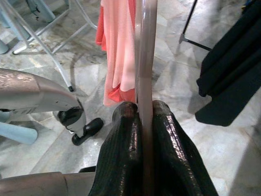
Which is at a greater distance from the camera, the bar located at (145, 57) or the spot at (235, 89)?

The spot at (235, 89) is further.

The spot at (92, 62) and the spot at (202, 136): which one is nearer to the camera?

The spot at (202, 136) is the nearer one.

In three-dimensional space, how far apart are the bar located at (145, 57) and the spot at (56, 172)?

I'd say 29.9 cm.

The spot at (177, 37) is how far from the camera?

105.9 cm, roughly.

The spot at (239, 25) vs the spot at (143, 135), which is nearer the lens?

The spot at (143, 135).

